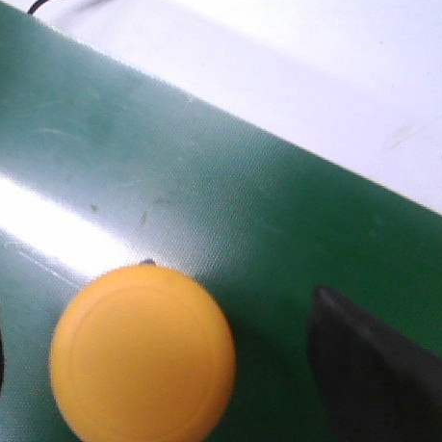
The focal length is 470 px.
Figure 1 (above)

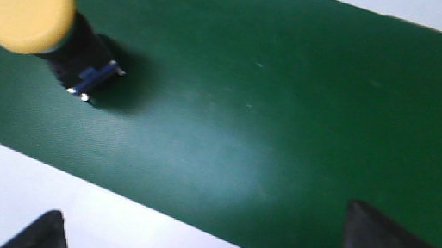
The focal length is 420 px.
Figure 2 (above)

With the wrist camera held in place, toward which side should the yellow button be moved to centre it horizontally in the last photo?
right
